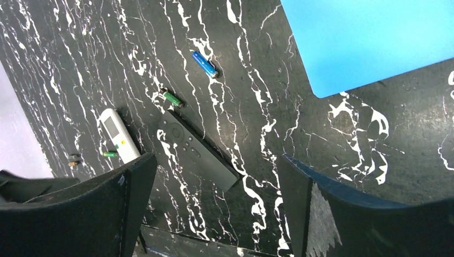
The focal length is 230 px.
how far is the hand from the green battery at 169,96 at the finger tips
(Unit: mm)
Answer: My estimate: 221 millimeters.
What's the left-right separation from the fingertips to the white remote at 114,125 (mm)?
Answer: Best guess: 198 millimeters to the left.
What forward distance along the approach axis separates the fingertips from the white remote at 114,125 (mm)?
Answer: The white remote at 114,125 is 201 millimeters ahead.
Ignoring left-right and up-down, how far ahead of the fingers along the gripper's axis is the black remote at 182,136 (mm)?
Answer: About 137 millimeters.
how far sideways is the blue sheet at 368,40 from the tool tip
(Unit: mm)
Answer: 132 millimeters to the right to line up with the blue sheet at 368,40.
